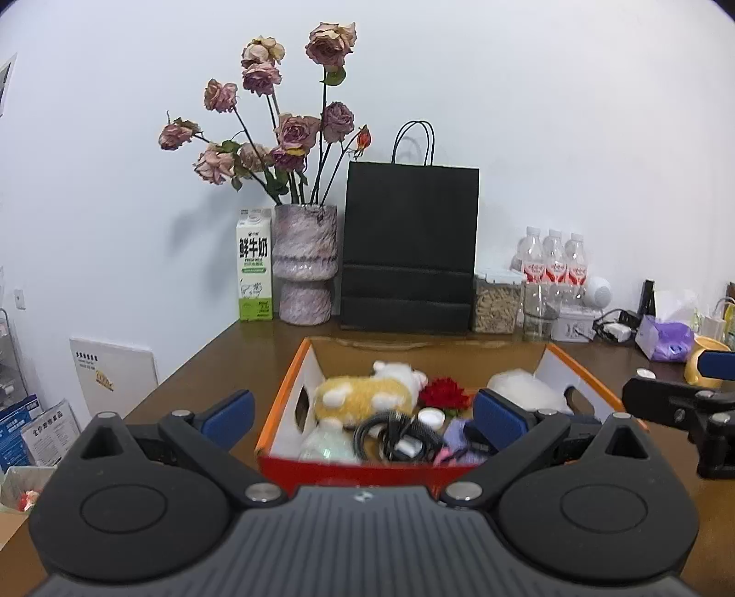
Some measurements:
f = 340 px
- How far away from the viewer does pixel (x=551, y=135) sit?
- 0.650 meters
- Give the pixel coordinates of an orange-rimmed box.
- (x=285, y=391)
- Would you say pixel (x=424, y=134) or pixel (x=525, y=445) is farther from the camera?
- pixel (x=424, y=134)
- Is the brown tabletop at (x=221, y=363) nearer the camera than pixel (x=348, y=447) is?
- no
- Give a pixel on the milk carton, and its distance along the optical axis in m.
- (x=254, y=271), 0.682 meters
